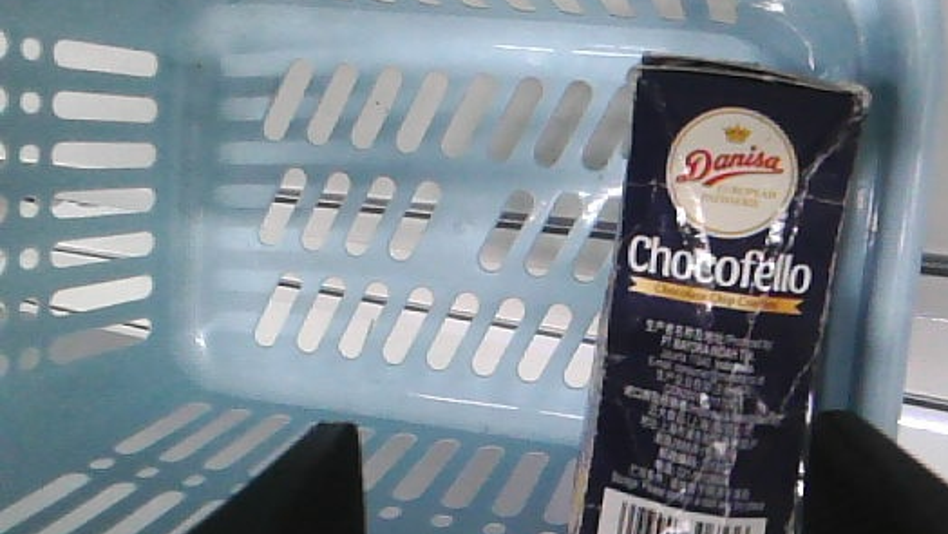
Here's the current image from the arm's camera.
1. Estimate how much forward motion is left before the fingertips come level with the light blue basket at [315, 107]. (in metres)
0.239 m
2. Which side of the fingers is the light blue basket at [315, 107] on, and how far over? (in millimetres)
Left 98 mm
